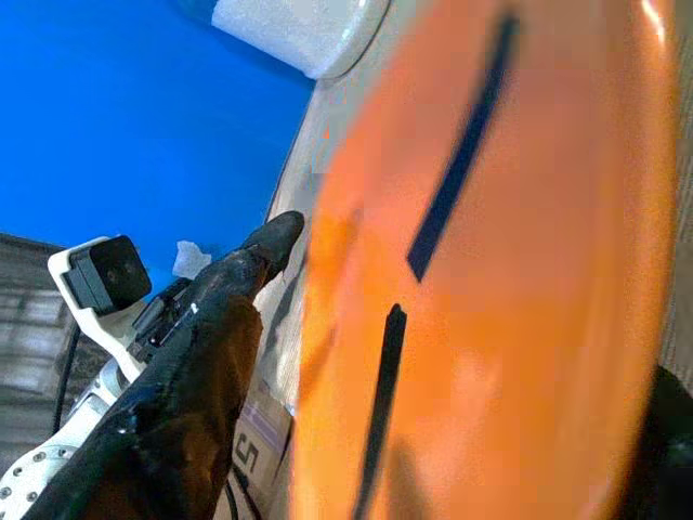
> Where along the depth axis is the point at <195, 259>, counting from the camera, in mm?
384 mm.
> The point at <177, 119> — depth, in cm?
I'd say 35 cm.
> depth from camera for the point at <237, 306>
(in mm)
The point at <237, 306> sits about 86 mm away.
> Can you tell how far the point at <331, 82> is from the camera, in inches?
Around 14 in.
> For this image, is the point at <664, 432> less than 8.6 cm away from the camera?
yep
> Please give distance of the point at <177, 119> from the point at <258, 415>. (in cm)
About 24 cm, straight-line.
